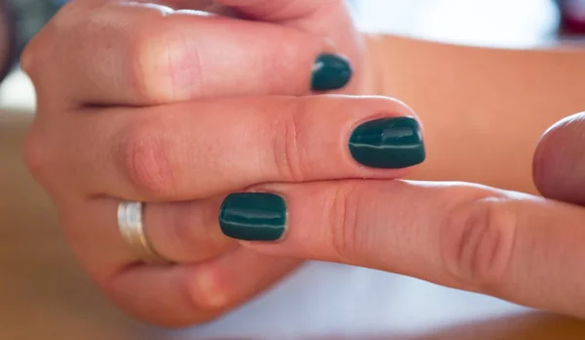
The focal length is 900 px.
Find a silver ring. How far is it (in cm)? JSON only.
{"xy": [136, 233], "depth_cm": 18.1}
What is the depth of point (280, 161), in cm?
16.2
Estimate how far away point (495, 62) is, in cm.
23.4
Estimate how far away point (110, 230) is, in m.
0.184
